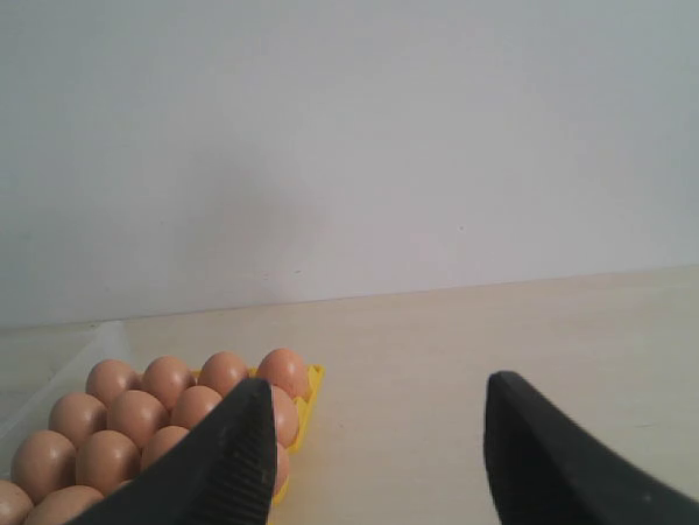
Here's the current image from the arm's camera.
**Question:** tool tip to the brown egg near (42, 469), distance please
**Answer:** 348 millimetres.

